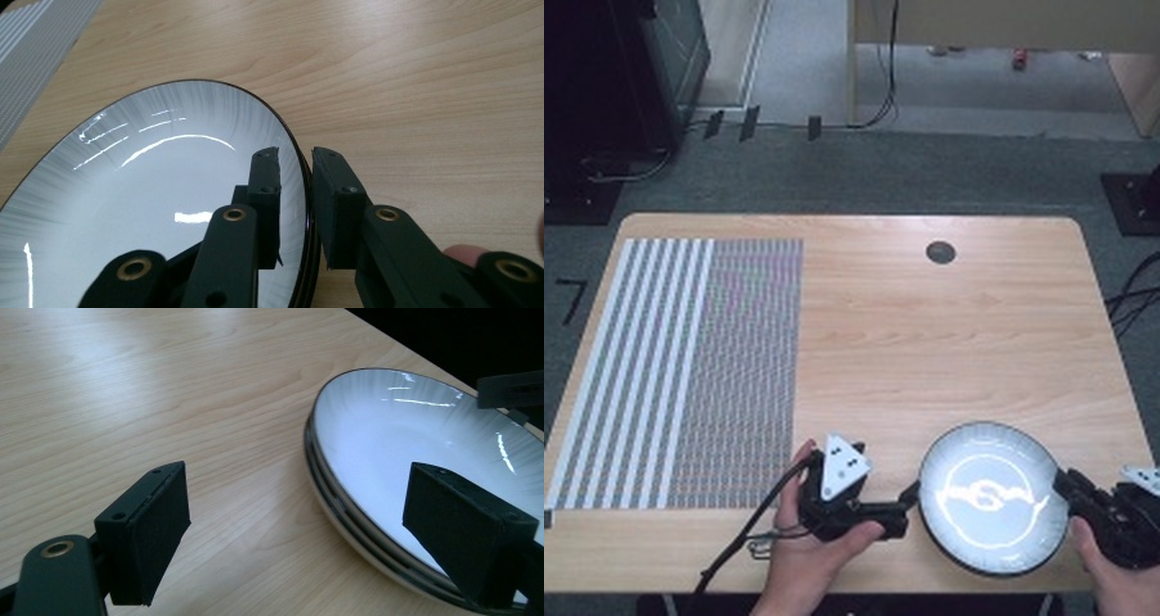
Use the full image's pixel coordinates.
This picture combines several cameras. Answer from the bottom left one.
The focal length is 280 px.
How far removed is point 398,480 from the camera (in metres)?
0.20

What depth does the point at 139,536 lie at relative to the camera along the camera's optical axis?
2.60 inches

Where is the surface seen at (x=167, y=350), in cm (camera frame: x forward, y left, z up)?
(26.6, 10.1, 10.7)

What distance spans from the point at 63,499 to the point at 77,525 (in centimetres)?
2.0

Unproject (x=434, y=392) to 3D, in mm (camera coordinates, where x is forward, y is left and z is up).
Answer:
(232, -136, 58)

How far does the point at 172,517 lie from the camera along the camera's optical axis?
0.09m

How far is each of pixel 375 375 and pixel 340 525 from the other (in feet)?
0.46

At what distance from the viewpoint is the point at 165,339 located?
278 mm

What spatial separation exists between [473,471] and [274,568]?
177 millimetres

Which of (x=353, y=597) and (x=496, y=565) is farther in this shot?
(x=353, y=597)

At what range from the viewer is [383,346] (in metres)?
0.38

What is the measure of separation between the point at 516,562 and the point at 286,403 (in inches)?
8.22

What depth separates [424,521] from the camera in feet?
0.29

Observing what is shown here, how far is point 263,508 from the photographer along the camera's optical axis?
178mm

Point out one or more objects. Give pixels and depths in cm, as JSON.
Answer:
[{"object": "plate", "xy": [410, 443], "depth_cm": 22.2}]

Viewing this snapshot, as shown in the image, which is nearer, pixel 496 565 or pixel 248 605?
pixel 496 565

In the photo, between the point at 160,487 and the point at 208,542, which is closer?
the point at 160,487

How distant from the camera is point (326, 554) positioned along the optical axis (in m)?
0.17
